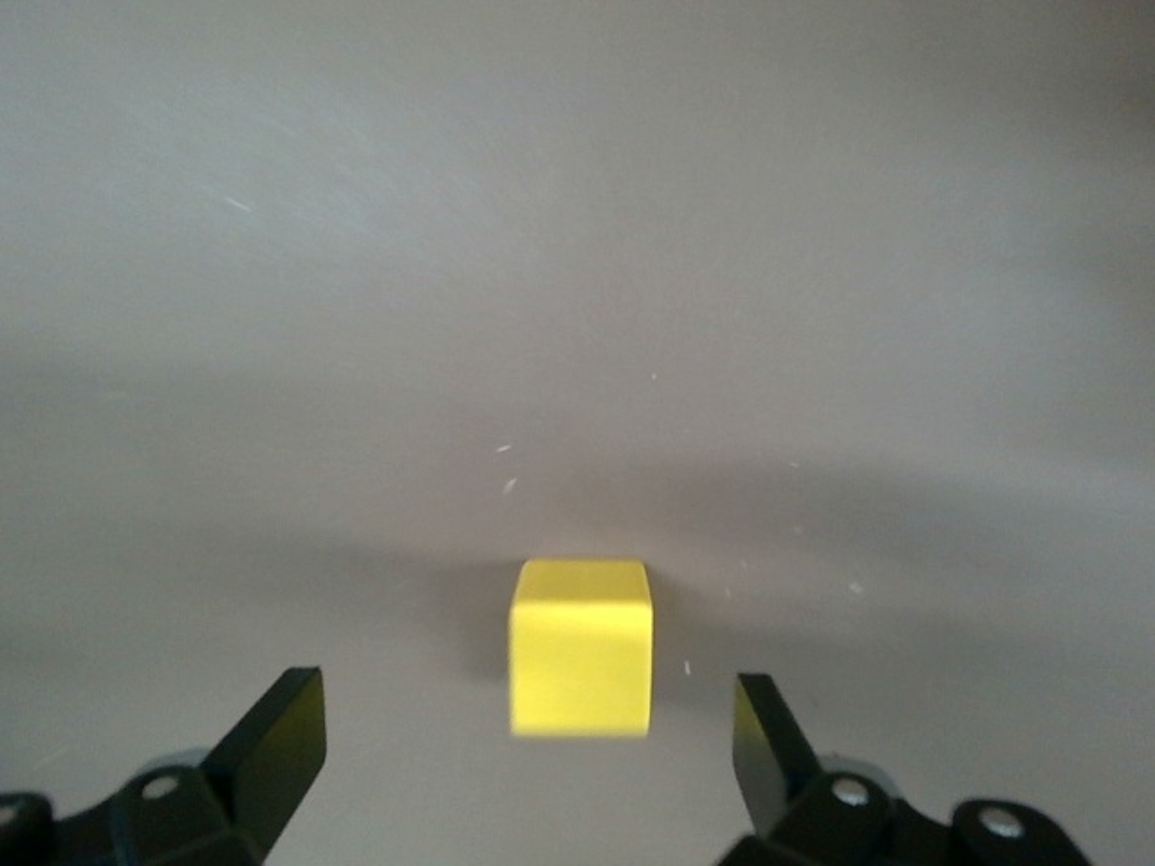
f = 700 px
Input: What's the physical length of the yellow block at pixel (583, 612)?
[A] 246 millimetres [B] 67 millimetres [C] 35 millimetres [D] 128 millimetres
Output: [B] 67 millimetres
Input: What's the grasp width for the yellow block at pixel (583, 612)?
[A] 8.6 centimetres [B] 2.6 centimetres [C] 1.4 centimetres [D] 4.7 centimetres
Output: [D] 4.7 centimetres
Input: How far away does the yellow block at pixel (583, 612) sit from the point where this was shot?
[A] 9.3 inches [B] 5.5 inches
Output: [A] 9.3 inches
